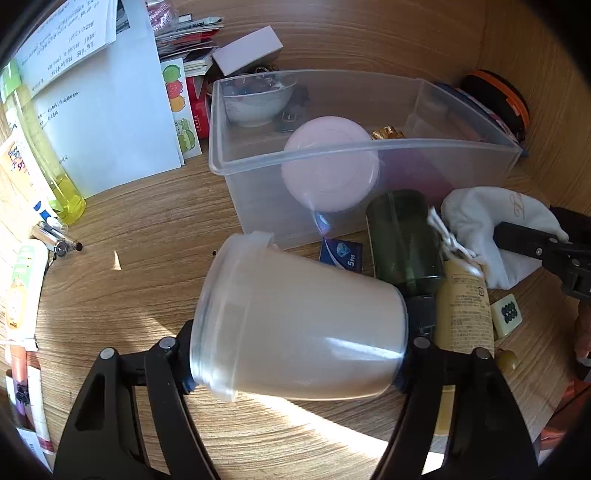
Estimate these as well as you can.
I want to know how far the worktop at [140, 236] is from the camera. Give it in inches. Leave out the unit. 5.9
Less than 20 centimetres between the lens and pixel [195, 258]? yes
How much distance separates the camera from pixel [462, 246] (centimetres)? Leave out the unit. 10.8
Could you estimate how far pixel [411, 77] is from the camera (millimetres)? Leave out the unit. 286
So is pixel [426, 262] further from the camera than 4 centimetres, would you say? yes
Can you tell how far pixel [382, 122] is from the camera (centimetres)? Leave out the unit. 24.8
